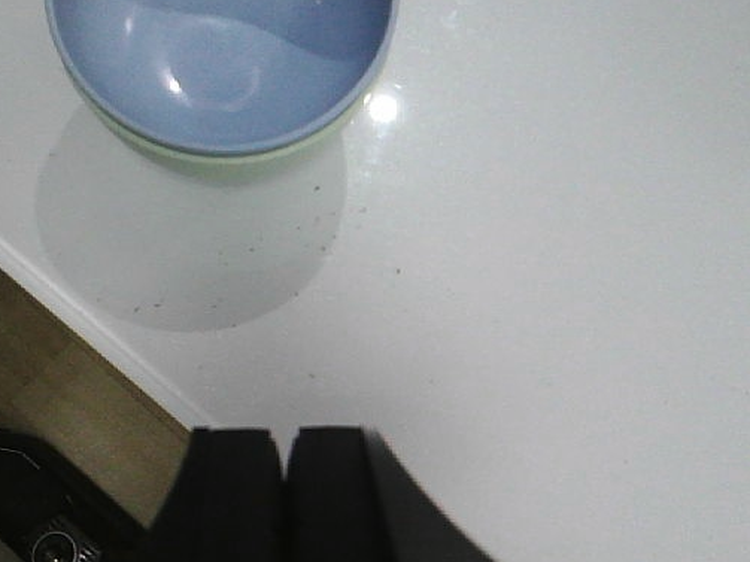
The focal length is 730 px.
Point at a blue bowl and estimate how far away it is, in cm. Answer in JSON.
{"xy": [218, 49], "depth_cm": 33.6}
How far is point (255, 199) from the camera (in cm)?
33.4
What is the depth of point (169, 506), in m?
0.091
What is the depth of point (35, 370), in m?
1.107
